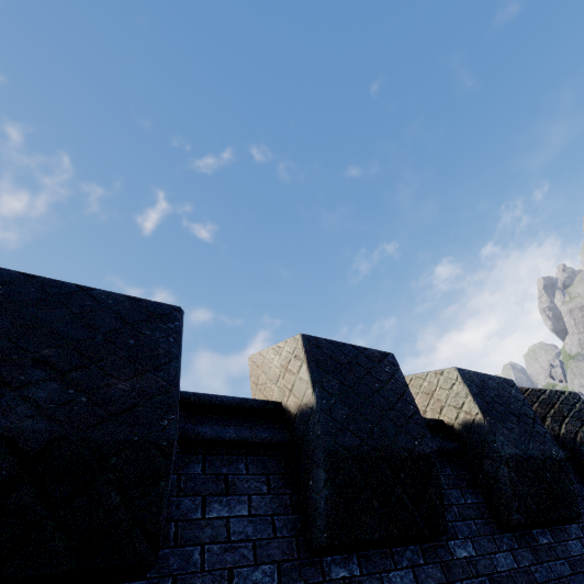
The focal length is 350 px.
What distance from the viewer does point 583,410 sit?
6.02 metres

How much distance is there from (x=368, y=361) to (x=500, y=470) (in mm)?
1973

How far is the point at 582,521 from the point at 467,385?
2.43 meters

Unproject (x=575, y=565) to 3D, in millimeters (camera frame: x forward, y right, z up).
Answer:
(4079, 3290, -3186)

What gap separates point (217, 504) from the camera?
8.67 feet

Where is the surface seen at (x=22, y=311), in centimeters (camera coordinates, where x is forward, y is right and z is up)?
(236, -180, -14)

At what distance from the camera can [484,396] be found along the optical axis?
460 cm

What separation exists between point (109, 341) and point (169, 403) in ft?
2.05

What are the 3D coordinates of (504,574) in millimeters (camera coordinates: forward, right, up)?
(3499, 2111, -2817)

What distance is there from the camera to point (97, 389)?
2.26m

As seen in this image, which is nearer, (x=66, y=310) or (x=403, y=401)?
(x=66, y=310)

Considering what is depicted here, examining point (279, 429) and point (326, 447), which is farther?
point (279, 429)

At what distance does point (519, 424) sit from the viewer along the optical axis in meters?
4.57

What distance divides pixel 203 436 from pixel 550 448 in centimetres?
448

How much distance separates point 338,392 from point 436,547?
68.0 inches

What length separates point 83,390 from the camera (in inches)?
87.1

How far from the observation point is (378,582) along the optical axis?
2839 mm

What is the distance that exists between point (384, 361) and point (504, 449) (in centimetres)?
170

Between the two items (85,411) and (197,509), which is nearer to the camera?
(85,411)

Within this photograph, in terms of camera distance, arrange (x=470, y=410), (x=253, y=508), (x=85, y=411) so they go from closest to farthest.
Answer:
(x=85, y=411) → (x=253, y=508) → (x=470, y=410)

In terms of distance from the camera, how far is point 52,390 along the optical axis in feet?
6.97

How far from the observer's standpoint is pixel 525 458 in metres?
4.14

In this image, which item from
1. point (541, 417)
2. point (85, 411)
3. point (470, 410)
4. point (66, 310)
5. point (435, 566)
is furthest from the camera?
point (541, 417)
